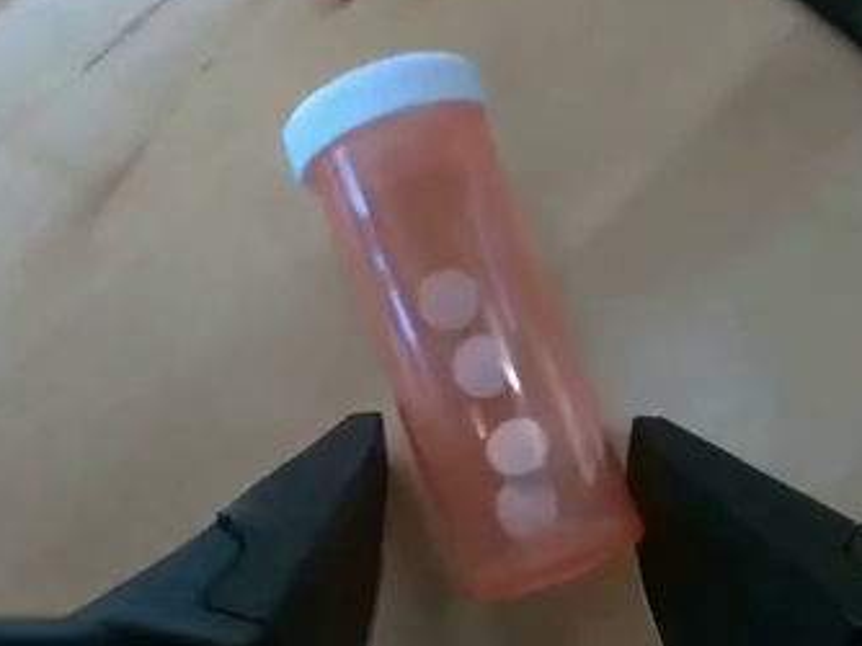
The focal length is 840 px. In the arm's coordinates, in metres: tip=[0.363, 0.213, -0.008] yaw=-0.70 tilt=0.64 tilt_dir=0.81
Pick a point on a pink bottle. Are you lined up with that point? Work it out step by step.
Pink bottle: pixel (452, 352)
Spot straight below the gripper: (521, 457)
Gap right in the picture ≈ -0.010 m
Gap up in the picture ≈ 0.011 m
Picture right, in the arm's axes = (cos(yaw), sin(yaw)) = (cos(-0.70), sin(-0.70)) = (0.765, -0.644)
Picture up, in the arm's axes = (-sin(yaw), cos(yaw)) = (0.644, 0.765)
Move = gap right * picture right + gap up * picture up = -0.010 * (0.765, -0.644) + 0.011 * (0.644, 0.765) = (-0.001, 0.015) m
Goal = tip + move = (0.363, 0.213) + (-0.001, 0.015) = (0.362, 0.228) m
Distance to move = sqrt((-0.001)^2 + 0.015^2) = 0.015 m
Lined up (within 0.02 m)? 0.015 < 0.02, so yes
